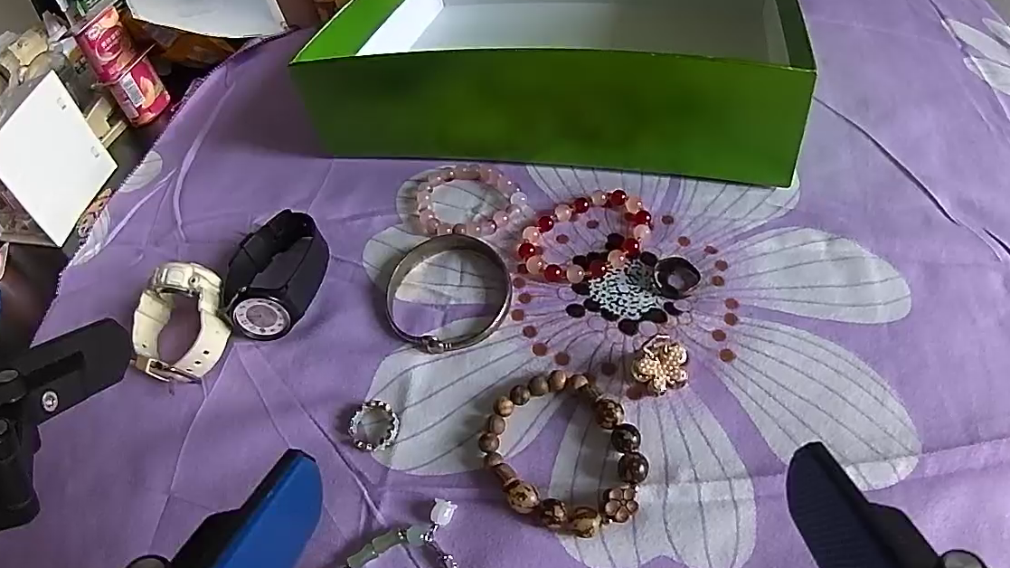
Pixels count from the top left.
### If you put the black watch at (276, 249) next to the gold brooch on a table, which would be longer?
black watch

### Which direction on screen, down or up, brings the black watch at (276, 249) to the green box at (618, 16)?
up

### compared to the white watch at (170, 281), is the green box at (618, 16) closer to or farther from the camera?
farther

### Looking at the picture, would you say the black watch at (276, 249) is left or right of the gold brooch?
left

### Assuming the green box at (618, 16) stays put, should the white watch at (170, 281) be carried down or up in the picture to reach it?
up

